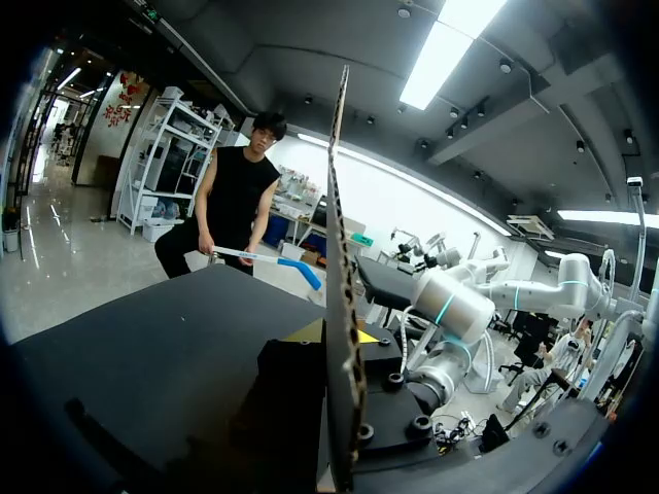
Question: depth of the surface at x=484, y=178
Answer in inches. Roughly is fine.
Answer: about 165 inches

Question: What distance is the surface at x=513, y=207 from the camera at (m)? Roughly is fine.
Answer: about 4.36 meters

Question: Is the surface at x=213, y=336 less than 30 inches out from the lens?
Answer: yep

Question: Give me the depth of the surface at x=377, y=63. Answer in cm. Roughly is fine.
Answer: about 222 centimeters

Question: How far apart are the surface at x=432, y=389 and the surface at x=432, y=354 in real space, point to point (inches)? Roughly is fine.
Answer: about 5 inches

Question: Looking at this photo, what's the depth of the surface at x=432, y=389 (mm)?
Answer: about 238 millimeters

